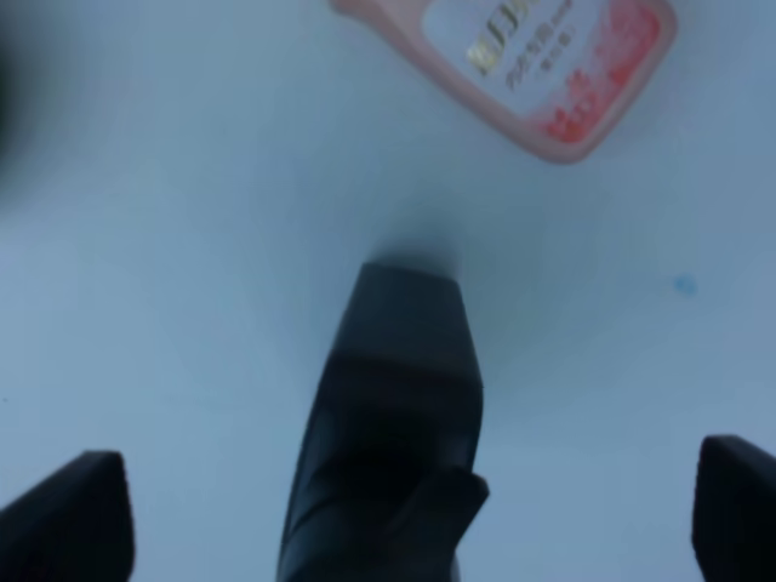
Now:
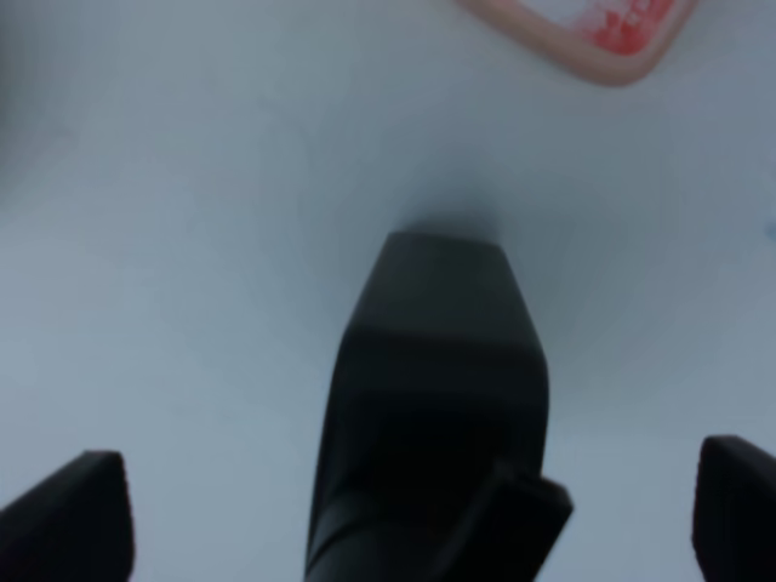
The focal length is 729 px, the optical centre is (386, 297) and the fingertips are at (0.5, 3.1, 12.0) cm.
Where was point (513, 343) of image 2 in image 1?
[460, 371]
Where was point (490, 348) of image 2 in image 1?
[440, 373]
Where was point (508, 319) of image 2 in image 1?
[456, 350]
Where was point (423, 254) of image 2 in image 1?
[393, 286]
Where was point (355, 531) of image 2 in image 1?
[328, 506]
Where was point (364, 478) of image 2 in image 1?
[336, 467]
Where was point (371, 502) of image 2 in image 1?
[340, 485]
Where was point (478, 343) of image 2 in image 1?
[431, 369]
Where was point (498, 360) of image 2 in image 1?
[446, 383]
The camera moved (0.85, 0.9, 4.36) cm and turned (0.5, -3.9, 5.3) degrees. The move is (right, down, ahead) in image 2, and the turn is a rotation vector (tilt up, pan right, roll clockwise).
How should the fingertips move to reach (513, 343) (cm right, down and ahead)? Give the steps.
In image 1: (460, 371)
Lens distortion: small
Without the rotation = (460, 371) rotated by (-0.5, 3.9, -5.3) degrees = (517, 369)
Disparity in y = 369 - 343 = 26 px
Pixels from centre = 369 - 297 = 72 px
Depth = (focal length × move down - pixels from centre × move ahead) / disparity = (729 × 0.9 - 72 × 4.36) / 26 = (656.1 - 313.92) / 26 = 342.18 / 26 = 13.2 cm
Right of the camera = (x - centre x) × depth / focal length = (513 - 386) × 13.2 / 729 = 2.3 cm
Down from the camera = (y - centre y) × depth / focal length = (343 - 297) × 13.2 / 729 = 0.8 cm
From the fingertips = (right, down, depth) - fingertips = (2.3, 0.8, 13.2) - (0.5, 3.1, 12.0) = (1.8, -2.3, 1.2) cm
Would the fingertips close on that exact spot? no
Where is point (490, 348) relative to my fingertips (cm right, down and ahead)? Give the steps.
In image 1: (440, 373)
Lens distortion: small
Without the rotation = (440, 373) rotated by (-0.5, 3.9, -5.3) degrees = (497, 372)
Disparity in y = 372 - 348 = 24 px
Pixels from centre = 372 - 297 = 75 px
Depth = (focal length × move down - pixels from centre × move ahead) / disparity = (729 × 0.9 - 75 × 4.36) / 24 = (656.1 - 327) / 24 = 329.1 / 24 = 13.7 cm
Right of the camera = (x - centre x) × depth / focal length = (490 - 386) × 13.7 / 729 = 2.0 cm
Down from the camera = (y - centre y) × depth / focal length = (348 - 297) × 13.7 / 729 = 1.0 cm
From the fingertips = (right, down, depth) - fingertips = (2.0, 1.0, 13.7) - (0.5, 3.1, 12.0) = (1.5, -2.1, 1.7) cm
Would the fingertips close on that exact spot? no
